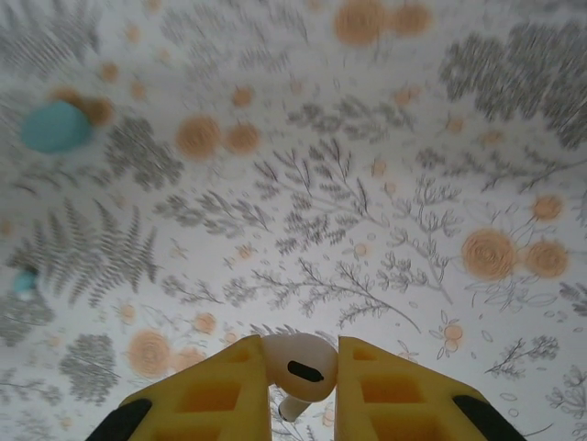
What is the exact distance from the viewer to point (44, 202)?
0.341m

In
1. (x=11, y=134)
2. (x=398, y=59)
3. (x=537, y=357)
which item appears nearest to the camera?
(x=537, y=357)

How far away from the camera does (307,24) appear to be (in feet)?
1.029

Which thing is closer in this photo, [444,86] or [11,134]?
[444,86]

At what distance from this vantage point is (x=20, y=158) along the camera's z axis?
350 millimetres

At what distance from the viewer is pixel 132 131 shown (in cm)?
33.2

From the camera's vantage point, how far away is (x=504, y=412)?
0.860ft

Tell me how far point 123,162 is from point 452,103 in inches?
11.54

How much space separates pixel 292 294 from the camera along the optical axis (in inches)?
11.62

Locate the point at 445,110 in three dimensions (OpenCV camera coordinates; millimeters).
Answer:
(121, -88, 288)

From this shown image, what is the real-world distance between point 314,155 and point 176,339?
19.7 centimetres

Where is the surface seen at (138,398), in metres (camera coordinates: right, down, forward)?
(-0.029, 0.032, 0.064)

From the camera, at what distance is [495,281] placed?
0.889 ft

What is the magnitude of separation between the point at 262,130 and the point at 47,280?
247 millimetres

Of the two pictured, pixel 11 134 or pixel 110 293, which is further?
pixel 11 134

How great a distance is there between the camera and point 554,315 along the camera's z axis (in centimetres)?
26.2

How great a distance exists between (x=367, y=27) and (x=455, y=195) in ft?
0.528

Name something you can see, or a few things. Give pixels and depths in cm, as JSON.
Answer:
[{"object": "small teal bud", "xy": [27, 280], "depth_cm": 32.7}, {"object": "teal case", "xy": [56, 127], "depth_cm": 31.9}, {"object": "floral table", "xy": [367, 184], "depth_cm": 29.3}]
